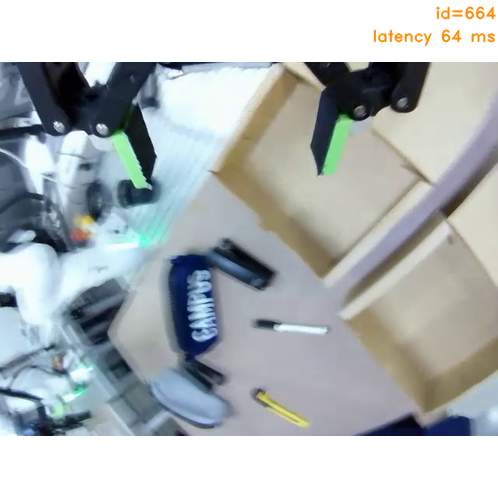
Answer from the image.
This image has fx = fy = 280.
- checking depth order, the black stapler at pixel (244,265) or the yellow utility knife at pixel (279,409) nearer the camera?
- the black stapler
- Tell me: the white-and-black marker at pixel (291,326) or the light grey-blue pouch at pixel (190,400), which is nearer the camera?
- the white-and-black marker
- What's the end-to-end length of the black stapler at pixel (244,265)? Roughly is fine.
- 113 millimetres
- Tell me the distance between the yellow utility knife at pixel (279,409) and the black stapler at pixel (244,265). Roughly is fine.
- 359 millimetres
